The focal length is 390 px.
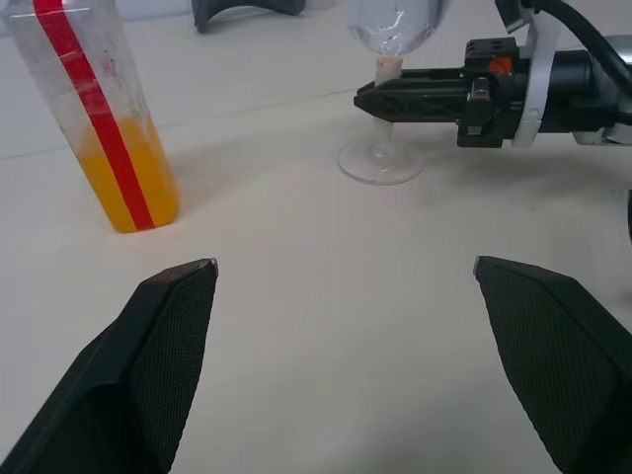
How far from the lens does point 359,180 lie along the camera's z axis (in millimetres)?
292

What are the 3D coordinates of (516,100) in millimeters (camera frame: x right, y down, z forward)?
(114, -79, 224)

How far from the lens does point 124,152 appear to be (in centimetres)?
22.0

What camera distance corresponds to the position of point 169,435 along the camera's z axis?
7.0cm

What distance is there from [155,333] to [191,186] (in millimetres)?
244

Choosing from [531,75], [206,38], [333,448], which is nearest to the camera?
[333,448]

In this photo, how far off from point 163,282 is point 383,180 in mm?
232

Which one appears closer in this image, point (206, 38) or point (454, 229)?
point (454, 229)

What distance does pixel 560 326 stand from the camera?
70 mm

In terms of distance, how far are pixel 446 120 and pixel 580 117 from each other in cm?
7.3

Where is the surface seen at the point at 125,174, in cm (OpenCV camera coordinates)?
(-11.3, -3.8, 22.9)

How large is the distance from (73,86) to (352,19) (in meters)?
0.154

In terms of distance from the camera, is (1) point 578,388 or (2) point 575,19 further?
(2) point 575,19

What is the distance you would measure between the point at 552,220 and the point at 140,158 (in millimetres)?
259

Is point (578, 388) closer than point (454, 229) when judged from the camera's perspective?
Yes

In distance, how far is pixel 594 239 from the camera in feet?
0.788

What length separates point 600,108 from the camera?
0.218 meters

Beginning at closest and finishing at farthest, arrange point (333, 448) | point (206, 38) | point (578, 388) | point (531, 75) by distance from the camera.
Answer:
1. point (578, 388)
2. point (333, 448)
3. point (531, 75)
4. point (206, 38)

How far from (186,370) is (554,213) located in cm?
26.0

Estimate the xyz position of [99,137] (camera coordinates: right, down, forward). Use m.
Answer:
(-0.118, -0.054, 0.210)

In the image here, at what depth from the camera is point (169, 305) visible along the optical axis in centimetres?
7.2

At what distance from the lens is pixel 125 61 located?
0.672ft

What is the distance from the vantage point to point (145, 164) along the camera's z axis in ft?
0.756
